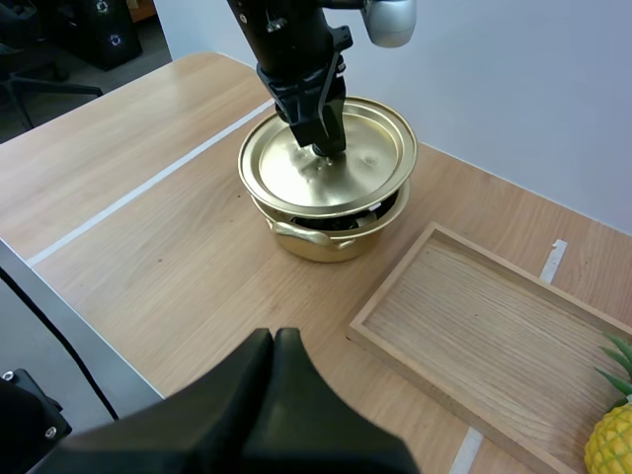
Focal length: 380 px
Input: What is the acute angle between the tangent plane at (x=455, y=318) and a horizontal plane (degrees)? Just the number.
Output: 0
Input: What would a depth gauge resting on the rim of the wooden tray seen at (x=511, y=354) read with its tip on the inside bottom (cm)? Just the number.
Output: 1.5
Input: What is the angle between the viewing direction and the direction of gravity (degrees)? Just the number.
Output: 39
